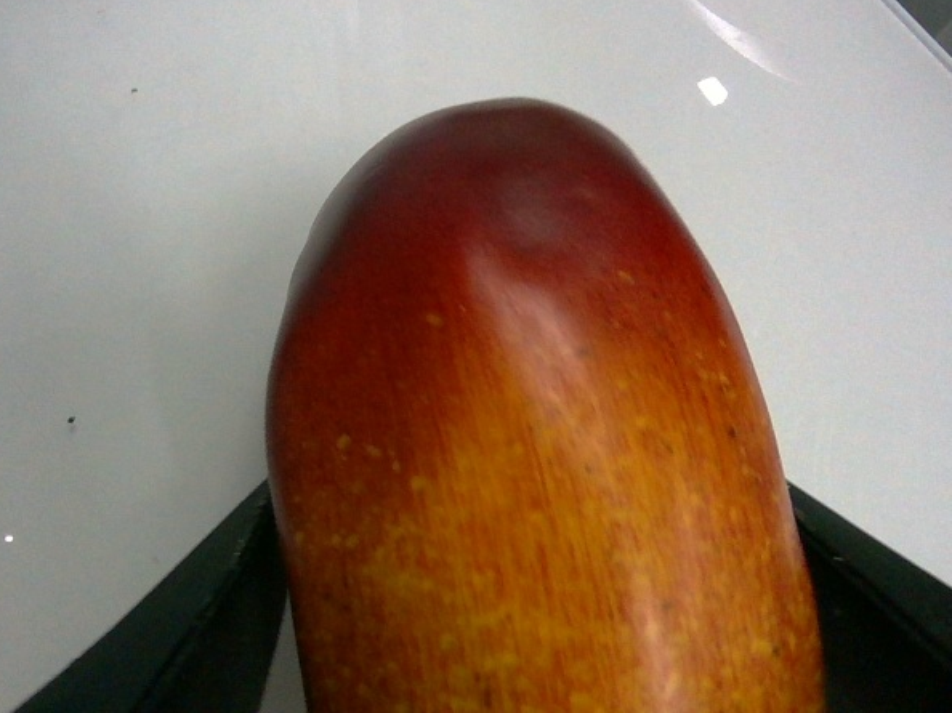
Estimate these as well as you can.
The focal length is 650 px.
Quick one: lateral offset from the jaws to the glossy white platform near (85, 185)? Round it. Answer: Taken left-right from the claw, the glossy white platform near (85, 185) is located 8 cm to the left.
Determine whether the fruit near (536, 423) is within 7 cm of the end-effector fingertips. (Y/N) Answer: Y
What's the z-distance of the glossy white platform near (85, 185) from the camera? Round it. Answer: The distance from the camera to the glossy white platform near (85, 185) is 13 cm.
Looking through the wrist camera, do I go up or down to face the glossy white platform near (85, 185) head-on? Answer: From the wrist cam's viewpoint, getting the tool on the glossy white platform near (85, 185) means going up.
